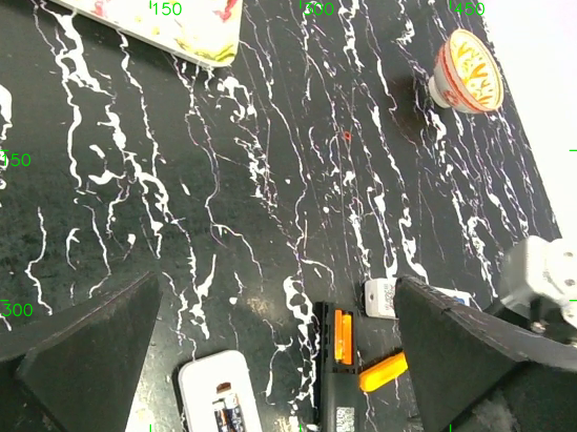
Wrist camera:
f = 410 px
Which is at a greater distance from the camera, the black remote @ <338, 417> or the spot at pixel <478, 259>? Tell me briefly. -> The spot at pixel <478, 259> is deeper.
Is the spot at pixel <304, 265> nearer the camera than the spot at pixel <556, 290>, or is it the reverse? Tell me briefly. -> Pretty sure it's the spot at pixel <556, 290>.
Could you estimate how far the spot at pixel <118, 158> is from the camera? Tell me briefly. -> Looks like 29.9 cm.
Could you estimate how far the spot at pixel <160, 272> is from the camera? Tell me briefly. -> 29.3 cm from the camera.
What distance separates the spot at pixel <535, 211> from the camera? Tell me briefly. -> I'd estimate 66.4 cm.
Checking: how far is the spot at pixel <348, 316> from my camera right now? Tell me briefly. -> It's about 36.9 cm away.
